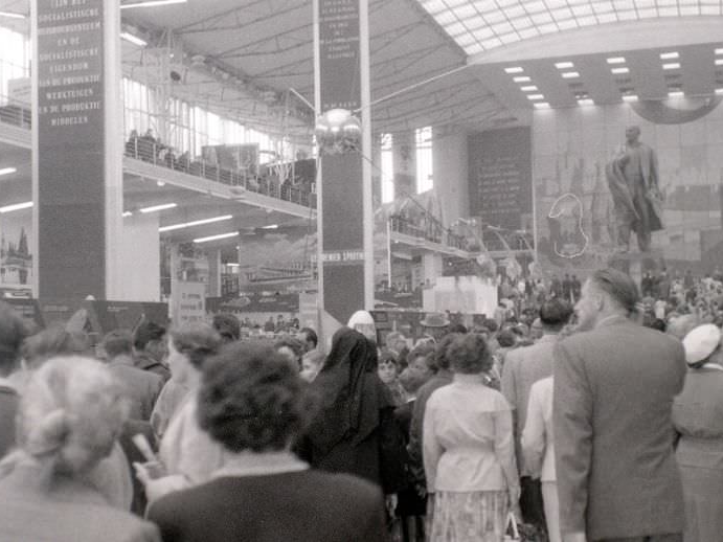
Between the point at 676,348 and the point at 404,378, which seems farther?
the point at 404,378

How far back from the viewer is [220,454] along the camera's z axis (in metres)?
2.45

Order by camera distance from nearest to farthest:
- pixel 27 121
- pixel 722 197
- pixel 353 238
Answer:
pixel 353 238
pixel 27 121
pixel 722 197

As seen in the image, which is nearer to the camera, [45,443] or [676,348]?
[45,443]

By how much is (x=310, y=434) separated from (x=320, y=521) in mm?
3091

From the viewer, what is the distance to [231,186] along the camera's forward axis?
32.8 metres

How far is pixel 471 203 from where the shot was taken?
174ft

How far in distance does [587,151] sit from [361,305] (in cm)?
2089

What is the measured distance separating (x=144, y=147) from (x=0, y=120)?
5665 millimetres

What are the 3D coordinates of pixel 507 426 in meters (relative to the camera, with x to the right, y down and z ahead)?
(0.73, 0.78, 5.58)

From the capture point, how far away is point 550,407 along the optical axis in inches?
212

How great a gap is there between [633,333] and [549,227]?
96.3ft

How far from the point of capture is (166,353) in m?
7.10

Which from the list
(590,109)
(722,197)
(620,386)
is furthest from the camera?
(590,109)

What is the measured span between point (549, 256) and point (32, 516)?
31.6 m

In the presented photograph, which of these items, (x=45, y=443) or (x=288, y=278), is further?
(x=288, y=278)

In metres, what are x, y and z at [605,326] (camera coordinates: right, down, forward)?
(0.88, 0.20, 4.05)

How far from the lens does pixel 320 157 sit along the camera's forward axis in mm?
19541

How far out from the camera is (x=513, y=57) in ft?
131

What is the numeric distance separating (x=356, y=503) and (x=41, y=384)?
0.69 meters

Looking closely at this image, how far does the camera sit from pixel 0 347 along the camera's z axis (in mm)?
3206

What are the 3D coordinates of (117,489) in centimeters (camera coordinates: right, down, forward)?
(-54, 48, 249)

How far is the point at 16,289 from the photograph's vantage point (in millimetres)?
28260
